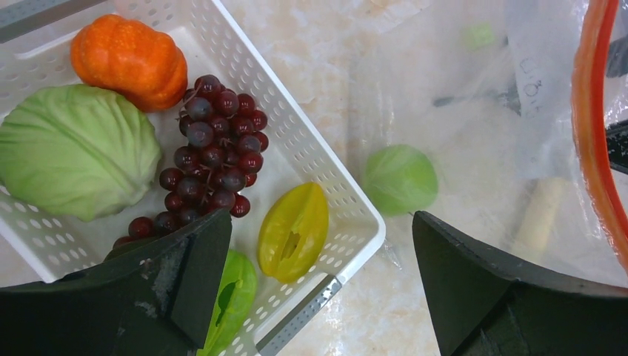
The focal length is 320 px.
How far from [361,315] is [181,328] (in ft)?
0.938

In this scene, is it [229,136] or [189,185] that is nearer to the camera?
[189,185]

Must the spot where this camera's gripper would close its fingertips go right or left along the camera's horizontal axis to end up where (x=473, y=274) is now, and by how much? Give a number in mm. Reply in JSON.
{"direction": "right", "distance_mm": 43}

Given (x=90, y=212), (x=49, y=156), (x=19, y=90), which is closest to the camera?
(x=49, y=156)

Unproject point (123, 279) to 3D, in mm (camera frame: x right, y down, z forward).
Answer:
(-44, 23, 72)

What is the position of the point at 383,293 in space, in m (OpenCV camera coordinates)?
(0.074, 0.131, 0.362)

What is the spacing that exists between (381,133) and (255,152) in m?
0.176

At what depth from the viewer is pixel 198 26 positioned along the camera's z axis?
30.0cm

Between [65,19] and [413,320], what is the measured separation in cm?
43.0

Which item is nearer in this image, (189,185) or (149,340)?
(149,340)

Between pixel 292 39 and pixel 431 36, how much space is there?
20.3cm

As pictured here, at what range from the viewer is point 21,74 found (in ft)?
0.798

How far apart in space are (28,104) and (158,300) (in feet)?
0.697

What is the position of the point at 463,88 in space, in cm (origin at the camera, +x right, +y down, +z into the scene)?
(20.3, -12.6, 44.8)

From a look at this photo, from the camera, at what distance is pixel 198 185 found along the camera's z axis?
10.51 inches

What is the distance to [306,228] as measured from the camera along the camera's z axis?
0.948ft

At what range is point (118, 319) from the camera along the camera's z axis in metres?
0.069

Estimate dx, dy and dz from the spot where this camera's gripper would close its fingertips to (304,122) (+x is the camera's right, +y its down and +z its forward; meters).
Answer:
(-0.012, -0.065, 0.118)

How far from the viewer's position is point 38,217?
0.228 metres

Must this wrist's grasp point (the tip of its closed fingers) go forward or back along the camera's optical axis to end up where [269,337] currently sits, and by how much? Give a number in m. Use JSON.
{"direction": "forward", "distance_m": 0.090}

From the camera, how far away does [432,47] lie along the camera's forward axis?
43.9 centimetres

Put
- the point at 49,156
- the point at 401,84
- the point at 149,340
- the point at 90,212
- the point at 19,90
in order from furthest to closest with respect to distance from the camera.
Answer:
the point at 401,84 → the point at 19,90 → the point at 90,212 → the point at 49,156 → the point at 149,340

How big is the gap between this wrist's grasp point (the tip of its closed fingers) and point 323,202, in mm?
161

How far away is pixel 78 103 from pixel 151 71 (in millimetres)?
53

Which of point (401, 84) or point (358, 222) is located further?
point (401, 84)

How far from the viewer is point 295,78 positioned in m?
0.362

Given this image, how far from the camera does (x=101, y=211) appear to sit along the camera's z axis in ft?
0.744
